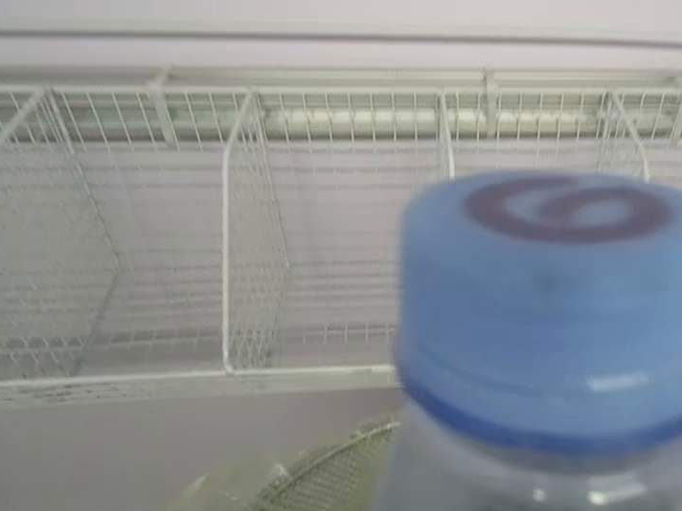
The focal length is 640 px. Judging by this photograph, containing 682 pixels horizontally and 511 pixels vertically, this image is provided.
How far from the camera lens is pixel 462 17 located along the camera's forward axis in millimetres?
405

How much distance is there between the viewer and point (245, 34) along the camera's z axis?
0.428 metres

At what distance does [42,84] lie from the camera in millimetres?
444

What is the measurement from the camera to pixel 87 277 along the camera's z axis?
0.531m

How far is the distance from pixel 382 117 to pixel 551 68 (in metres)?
0.114

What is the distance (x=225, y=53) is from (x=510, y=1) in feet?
0.578

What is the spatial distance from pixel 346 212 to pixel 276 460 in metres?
0.211

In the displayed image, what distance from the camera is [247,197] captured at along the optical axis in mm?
482

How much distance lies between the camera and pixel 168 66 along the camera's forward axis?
0.441 metres

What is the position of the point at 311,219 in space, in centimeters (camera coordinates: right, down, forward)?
(-1.4, -2.3, 49.3)

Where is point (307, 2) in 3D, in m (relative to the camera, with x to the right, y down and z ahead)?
(-0.013, -0.139, 0.413)

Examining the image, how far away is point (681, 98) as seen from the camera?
0.392 m

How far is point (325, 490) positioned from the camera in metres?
0.331

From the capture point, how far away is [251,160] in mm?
467

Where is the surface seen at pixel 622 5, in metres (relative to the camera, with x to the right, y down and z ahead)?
(0.178, -0.149, 0.388)
